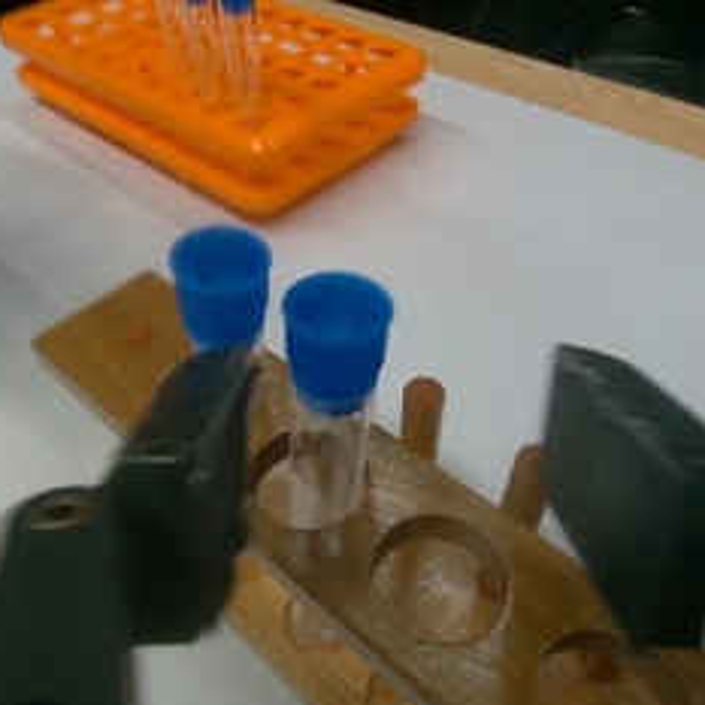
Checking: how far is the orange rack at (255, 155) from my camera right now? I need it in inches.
Roughly 11.3 in from the viewpoint.
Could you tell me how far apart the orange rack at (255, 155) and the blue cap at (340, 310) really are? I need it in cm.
Somewhere around 20.9 cm.
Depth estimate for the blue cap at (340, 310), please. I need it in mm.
Looks like 97 mm.
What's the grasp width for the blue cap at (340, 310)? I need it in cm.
Probably around 1.4 cm.
